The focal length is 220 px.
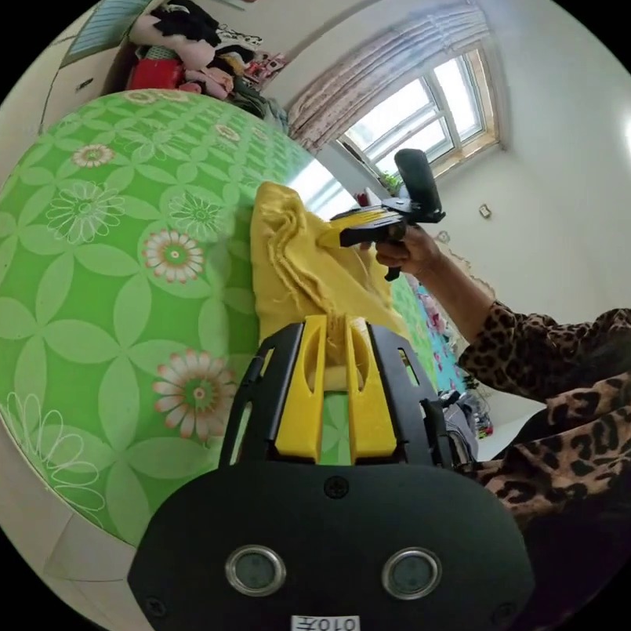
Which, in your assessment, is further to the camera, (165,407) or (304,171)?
(304,171)

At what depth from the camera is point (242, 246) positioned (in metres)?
0.28

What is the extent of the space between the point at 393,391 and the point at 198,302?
0.651ft

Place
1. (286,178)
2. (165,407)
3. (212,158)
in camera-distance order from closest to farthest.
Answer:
(165,407) → (212,158) → (286,178)

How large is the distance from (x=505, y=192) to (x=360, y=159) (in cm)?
211.8

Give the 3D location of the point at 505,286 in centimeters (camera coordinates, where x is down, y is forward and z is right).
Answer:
(-38.7, 218.0, 243.5)

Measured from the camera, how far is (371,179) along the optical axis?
2.41 meters

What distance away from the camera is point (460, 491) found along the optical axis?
0.128 feet

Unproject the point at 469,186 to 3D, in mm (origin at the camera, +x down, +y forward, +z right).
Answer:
(-1909, 2422, 2216)

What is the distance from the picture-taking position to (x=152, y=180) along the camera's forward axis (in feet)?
0.69

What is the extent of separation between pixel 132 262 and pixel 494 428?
360.3 cm

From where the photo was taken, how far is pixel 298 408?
7.3cm

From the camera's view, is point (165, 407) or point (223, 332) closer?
point (165, 407)

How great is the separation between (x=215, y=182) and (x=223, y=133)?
9.33 inches

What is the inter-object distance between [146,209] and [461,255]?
3.31m

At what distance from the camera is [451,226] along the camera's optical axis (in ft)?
8.71

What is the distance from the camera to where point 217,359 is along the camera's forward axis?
19.4cm

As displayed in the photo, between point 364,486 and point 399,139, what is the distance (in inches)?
134.88

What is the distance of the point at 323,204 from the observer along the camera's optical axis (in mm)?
586

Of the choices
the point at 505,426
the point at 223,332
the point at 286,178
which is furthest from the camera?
the point at 505,426

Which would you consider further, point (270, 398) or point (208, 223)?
point (208, 223)

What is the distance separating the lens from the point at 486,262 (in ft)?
7.71

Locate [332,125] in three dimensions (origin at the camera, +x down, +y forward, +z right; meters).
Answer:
(-1.723, 1.561, 0.134)
